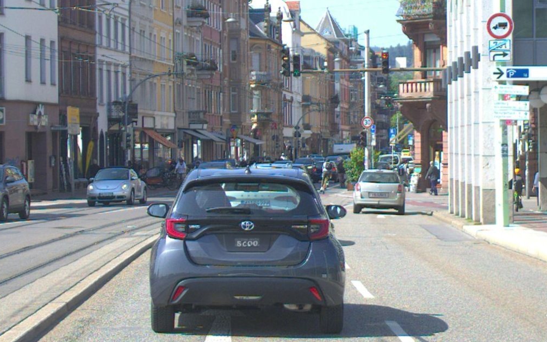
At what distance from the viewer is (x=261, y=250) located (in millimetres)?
16174

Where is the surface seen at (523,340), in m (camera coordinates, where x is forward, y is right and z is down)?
(16.46, 2.21, 1.49)

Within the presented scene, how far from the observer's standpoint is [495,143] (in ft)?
155

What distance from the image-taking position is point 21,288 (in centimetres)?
2175

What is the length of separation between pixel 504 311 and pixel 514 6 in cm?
2562

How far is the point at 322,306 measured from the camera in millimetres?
16067

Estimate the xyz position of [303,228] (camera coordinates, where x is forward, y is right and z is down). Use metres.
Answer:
(16.03, 0.26, 0.49)

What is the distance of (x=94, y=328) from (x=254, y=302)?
1787 millimetres

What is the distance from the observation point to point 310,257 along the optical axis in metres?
16.1

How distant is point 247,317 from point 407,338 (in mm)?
1455

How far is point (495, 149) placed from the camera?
47.3 meters

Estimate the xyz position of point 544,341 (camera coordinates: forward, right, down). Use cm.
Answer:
(1644, 239, 149)

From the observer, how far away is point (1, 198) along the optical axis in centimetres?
5095

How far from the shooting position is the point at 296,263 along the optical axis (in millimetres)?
16055

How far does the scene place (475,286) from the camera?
22.9 m
